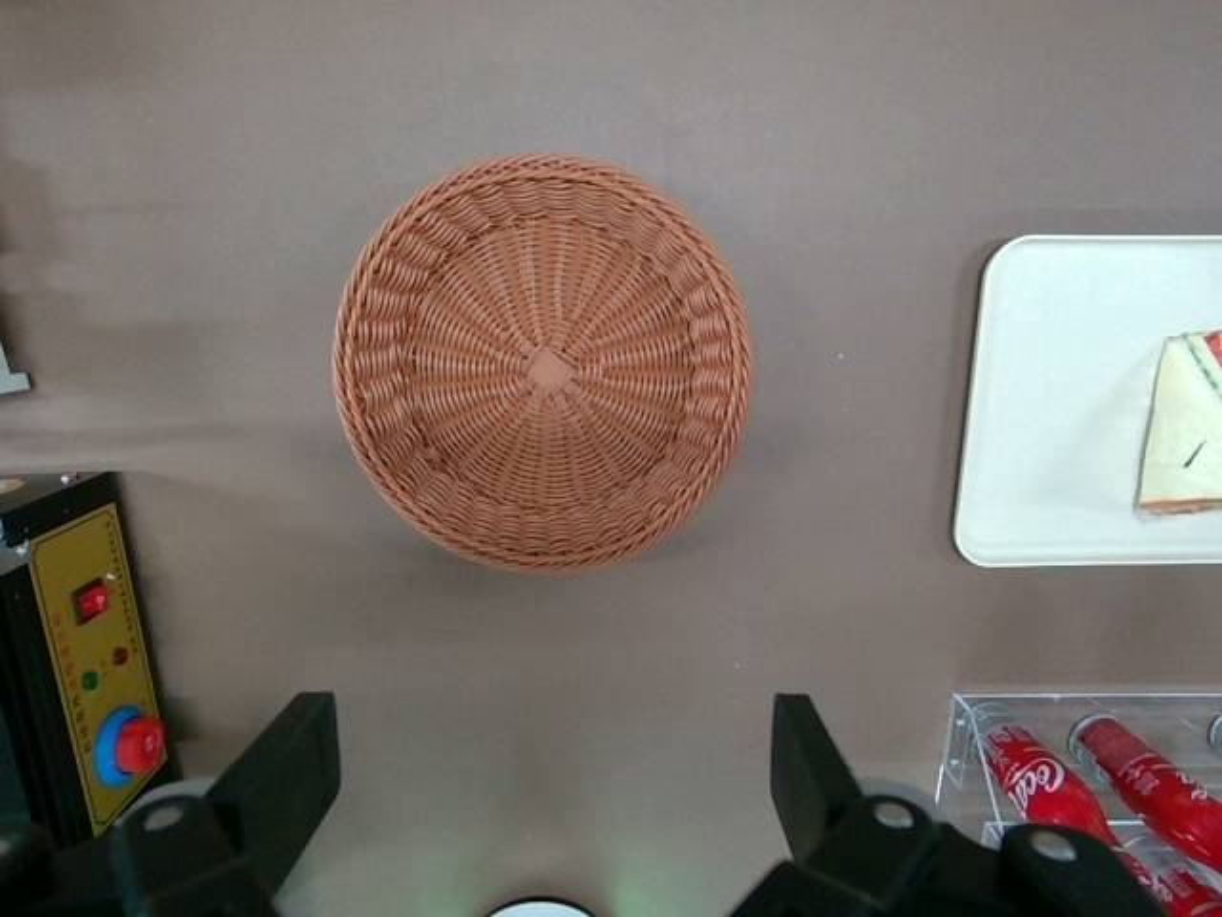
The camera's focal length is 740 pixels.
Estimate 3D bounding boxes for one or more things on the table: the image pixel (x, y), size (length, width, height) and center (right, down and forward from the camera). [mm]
round wicker basket: [541, 362], [283, 281, 56], [-48, -65, 548] mm

